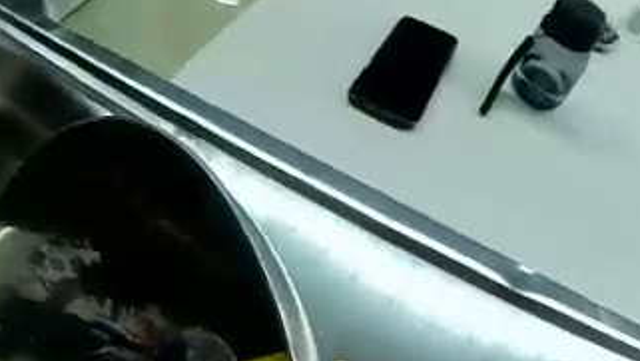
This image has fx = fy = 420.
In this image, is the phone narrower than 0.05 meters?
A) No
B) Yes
A

